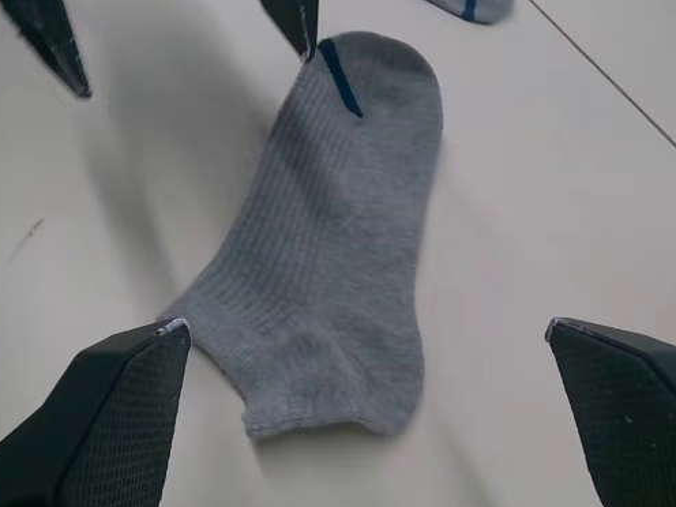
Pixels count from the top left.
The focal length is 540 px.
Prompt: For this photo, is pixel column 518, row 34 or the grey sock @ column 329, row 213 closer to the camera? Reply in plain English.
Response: the grey sock @ column 329, row 213

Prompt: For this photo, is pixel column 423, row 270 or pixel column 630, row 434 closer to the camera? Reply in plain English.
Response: pixel column 630, row 434

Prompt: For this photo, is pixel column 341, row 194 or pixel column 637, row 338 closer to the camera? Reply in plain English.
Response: pixel column 637, row 338

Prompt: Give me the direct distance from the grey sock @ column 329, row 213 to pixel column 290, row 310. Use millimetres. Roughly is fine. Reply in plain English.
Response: I get 52 millimetres.

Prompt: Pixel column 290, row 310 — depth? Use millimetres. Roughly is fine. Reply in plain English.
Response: That's 195 millimetres.

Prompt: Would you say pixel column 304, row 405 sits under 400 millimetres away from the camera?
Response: Yes.

